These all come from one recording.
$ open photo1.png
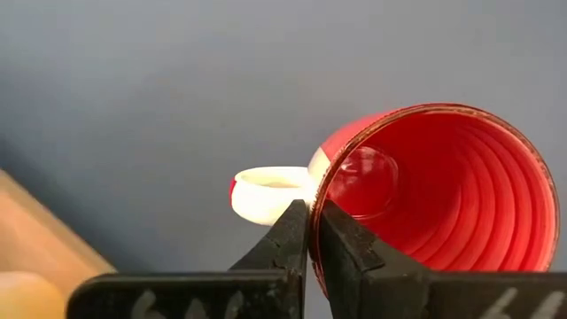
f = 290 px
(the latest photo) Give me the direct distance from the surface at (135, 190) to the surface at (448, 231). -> 20.2 cm.
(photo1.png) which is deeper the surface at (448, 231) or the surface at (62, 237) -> The surface at (62, 237).
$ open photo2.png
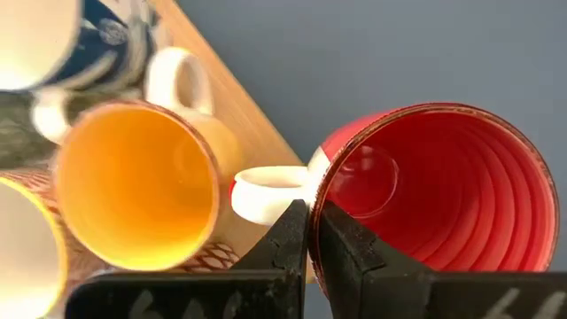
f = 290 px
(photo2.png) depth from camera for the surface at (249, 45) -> 26.6 cm.
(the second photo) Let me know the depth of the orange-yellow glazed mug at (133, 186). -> 17.8 cm.
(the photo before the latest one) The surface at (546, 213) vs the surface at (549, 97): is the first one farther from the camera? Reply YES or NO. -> NO.
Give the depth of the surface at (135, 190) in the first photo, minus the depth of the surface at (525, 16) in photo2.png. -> -3.2 cm.
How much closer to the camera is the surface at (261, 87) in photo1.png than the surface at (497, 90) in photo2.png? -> 4.7 cm.
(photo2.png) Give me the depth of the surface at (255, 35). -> 26.3 cm.
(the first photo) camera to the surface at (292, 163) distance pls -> 21.5 cm.
